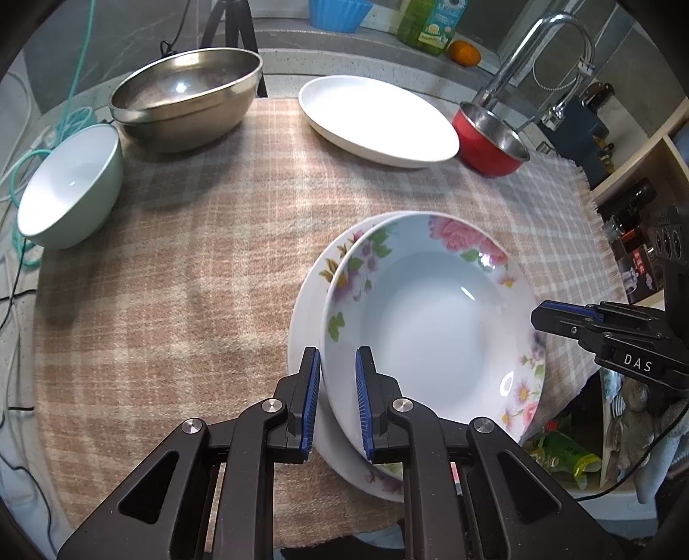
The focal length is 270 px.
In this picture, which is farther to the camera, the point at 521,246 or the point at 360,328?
the point at 521,246

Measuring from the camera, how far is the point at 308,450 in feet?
0.224

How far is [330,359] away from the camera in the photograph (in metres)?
0.129

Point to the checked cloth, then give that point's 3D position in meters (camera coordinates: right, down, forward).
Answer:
(194, 259), at (-0.099, -0.019, 0.161)

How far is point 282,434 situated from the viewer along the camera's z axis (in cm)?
7.0

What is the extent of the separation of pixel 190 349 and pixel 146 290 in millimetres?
54

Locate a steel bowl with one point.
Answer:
(185, 95)

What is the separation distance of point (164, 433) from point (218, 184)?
7.31 inches

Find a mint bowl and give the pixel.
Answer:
[69, 190]

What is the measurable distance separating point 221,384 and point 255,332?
0.131 ft

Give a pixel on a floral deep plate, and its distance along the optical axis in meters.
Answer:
(435, 319), 0.179 meters

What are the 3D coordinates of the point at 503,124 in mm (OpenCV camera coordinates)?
(229, -227, 267)

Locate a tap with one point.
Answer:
[522, 54]

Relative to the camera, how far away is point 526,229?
269 millimetres

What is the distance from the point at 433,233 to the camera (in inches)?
6.83

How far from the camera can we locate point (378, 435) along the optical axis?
0.069 metres

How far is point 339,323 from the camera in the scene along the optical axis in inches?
5.40

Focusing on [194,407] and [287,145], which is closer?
[194,407]

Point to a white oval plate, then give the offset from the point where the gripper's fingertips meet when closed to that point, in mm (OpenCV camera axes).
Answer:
(379, 121), offset (48, -233, 140)

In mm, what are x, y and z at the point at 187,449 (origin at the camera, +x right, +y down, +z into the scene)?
(-42, 45, 54)

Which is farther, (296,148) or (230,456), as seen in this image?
(296,148)

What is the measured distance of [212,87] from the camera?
189mm

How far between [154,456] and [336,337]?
10.2 centimetres
